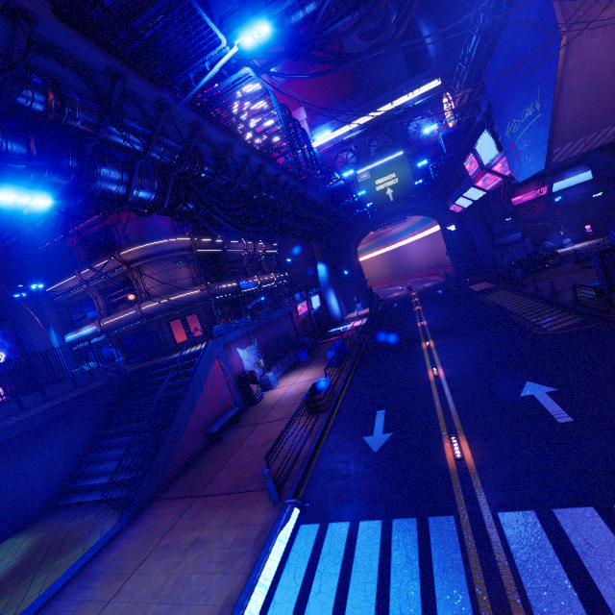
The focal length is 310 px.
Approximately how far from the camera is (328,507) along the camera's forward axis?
28.3 feet

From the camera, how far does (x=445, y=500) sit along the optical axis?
7543 millimetres

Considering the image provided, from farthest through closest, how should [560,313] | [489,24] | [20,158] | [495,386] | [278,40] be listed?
[489,24]
[560,313]
[495,386]
[278,40]
[20,158]

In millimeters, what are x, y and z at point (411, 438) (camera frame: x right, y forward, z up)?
(3550, 10469, -4466)

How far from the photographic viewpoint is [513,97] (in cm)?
1418

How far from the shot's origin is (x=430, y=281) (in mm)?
52656

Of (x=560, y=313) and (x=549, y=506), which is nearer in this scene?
(x=549, y=506)

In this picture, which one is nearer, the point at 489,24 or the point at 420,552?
the point at 420,552

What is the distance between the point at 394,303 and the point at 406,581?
37.8 m

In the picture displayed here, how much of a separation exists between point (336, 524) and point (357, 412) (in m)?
6.01

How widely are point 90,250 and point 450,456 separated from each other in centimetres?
3129

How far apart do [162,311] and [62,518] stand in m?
15.4

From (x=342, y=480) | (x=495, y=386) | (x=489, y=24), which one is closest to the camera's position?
(x=342, y=480)

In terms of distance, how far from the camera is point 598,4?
9.66 m

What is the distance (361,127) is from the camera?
4231 centimetres

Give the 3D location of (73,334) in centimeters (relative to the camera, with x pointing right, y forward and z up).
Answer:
(-2129, 2798, -249)

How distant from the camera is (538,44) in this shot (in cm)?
1125

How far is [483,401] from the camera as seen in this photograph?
36.8ft

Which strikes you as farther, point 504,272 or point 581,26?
point 504,272

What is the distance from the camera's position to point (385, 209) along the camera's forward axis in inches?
1676

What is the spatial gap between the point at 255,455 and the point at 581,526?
33.3ft

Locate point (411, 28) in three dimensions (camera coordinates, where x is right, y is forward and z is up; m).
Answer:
(16.71, 49.28, 44.74)

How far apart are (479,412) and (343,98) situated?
5447 cm
